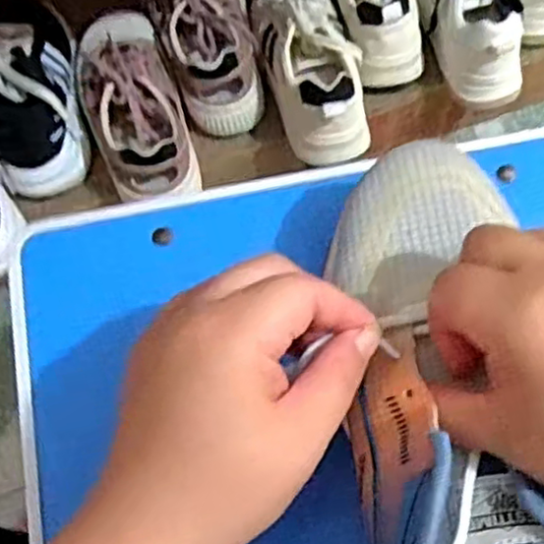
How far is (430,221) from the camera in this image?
28.4cm

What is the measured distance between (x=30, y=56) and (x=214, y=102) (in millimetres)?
188

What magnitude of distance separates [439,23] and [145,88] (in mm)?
321

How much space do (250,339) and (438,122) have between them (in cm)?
68.8

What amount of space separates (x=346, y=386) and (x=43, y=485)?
16.7cm

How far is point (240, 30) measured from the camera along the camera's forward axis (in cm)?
77.7

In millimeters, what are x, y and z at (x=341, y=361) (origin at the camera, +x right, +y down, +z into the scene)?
(26, 33, 235)

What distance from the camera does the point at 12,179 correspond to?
75.5cm

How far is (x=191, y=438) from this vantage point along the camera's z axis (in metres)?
0.204

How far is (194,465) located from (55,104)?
606mm

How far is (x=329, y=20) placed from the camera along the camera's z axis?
0.745 meters

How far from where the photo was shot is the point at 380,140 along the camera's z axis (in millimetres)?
823

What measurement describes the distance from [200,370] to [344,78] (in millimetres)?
534

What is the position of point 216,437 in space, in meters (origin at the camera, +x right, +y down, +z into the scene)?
(-0.016, 0.052, 0.205)

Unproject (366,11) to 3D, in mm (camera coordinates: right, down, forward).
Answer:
(104, -261, 722)

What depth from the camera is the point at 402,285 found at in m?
0.278

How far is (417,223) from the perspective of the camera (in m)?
0.285

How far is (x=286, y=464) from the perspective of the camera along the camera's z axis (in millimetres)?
216
